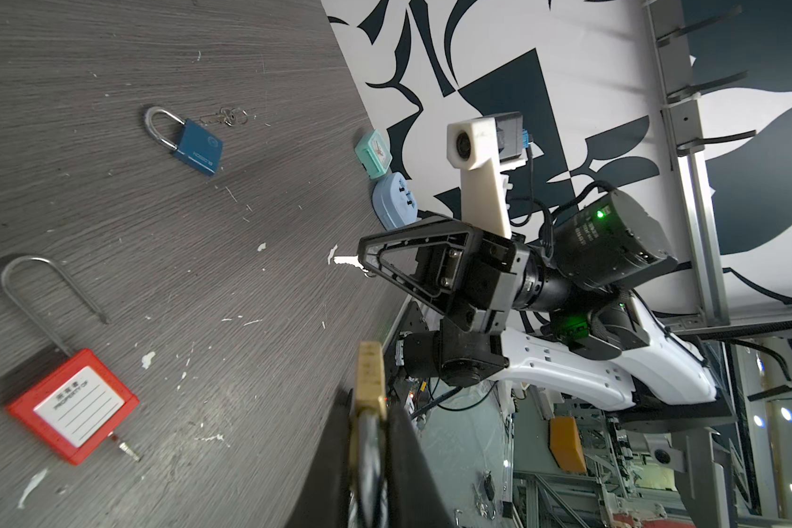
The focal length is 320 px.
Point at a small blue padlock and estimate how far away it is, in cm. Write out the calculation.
Pixel: (199, 149)
Opposite edges: (173, 153), (193, 121)
Apparent size = √((193 - 173)² + (153 - 121)²) = 38 px
Actual size ≈ 3.4 cm
Depth = focal length × actual size / apparent size = 320 × 3.4 / 38 = 28.6 cm
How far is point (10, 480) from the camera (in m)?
0.163
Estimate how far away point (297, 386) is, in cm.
32.5
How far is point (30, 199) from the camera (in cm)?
19.3
